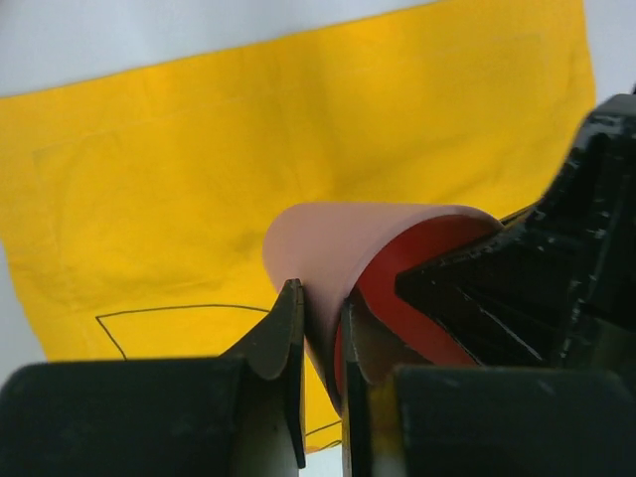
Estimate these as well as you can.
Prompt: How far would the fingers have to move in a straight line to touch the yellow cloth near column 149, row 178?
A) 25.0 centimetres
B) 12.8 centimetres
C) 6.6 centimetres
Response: A

